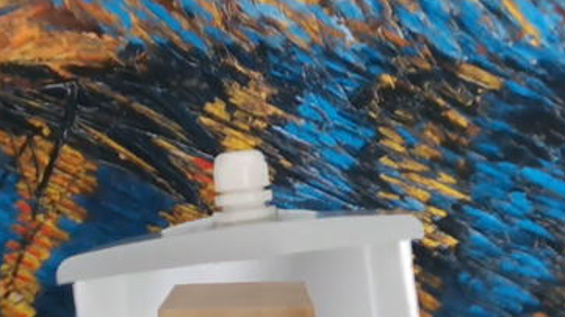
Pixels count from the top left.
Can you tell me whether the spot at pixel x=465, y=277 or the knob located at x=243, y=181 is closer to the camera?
knob located at x=243, y=181
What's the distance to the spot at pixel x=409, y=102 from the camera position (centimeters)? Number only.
53.0
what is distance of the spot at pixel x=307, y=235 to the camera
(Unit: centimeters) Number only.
33.4
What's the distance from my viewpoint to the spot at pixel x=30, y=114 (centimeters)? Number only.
51.4
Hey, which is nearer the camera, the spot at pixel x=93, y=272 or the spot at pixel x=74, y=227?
spot at pixel x=93, y=272
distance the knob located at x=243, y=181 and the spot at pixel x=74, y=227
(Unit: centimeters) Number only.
21.3
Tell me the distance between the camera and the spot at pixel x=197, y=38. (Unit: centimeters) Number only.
52.2
